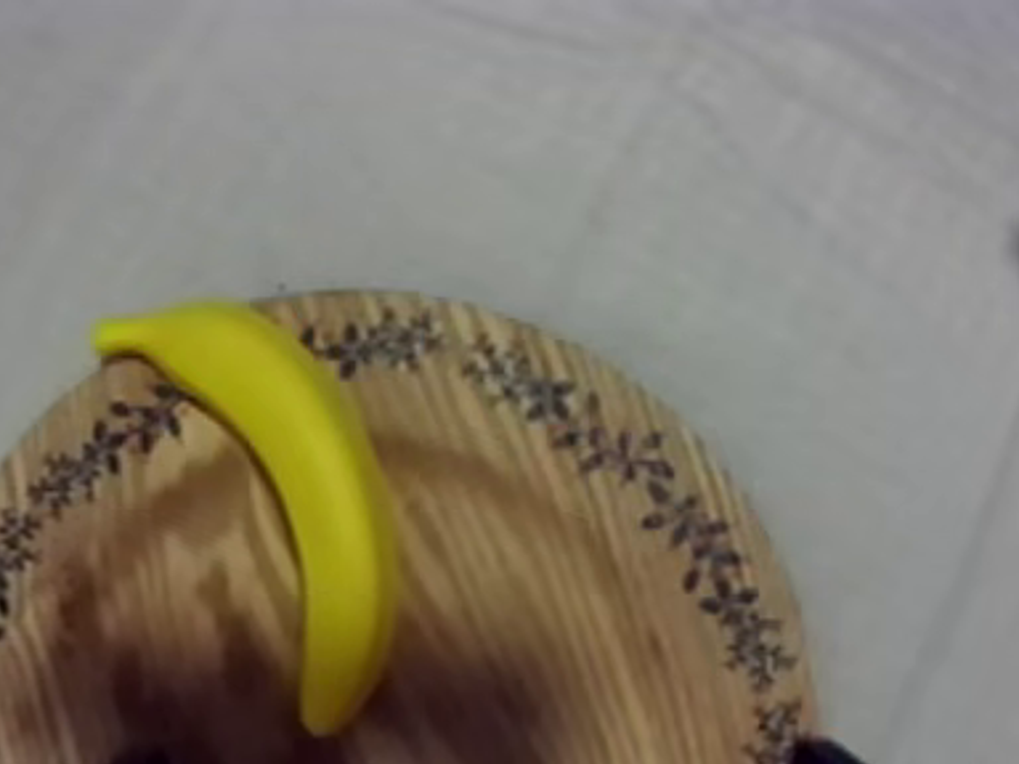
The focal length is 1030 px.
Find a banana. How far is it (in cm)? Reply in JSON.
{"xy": [224, 351], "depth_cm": 31.8}
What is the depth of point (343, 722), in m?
0.33
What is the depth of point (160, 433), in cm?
34.3
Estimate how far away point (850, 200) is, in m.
0.36
